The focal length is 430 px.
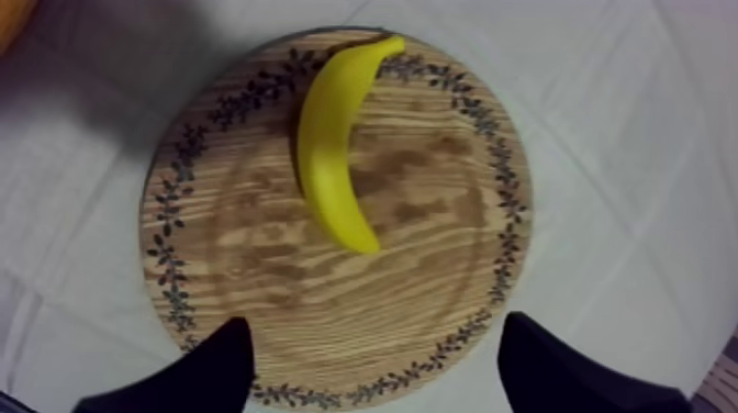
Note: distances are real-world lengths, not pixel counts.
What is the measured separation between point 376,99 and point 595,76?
0.232 metres

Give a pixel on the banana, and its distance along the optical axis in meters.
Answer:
[328,154], 0.273 meters

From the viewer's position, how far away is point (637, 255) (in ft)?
1.509

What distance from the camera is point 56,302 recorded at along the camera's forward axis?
10.39 inches

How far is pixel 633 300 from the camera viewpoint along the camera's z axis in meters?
0.485

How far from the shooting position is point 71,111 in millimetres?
235

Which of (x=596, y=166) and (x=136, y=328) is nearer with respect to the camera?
(x=136, y=328)

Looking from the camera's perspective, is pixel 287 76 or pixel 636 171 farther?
pixel 636 171

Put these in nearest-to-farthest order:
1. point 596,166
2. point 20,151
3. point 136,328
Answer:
point 20,151, point 136,328, point 596,166

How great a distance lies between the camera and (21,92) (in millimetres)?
216

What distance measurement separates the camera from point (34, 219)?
0.243 m

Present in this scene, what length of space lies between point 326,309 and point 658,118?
42.3 cm

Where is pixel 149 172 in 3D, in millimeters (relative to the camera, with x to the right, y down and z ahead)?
(-146, -25, 257)

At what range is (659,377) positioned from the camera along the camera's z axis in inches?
23.99

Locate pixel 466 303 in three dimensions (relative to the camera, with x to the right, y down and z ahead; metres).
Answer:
(0.088, 0.084, 0.370)

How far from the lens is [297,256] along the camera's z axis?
12.22 inches

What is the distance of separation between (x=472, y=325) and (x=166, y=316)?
0.267 metres

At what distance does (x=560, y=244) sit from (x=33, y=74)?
1.596ft
